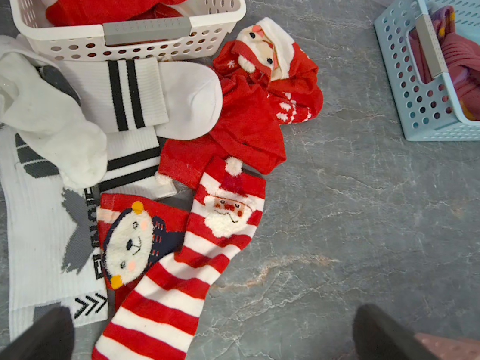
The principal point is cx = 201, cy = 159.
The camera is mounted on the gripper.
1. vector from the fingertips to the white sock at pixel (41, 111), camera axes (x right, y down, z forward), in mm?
(-146, -89, 160)
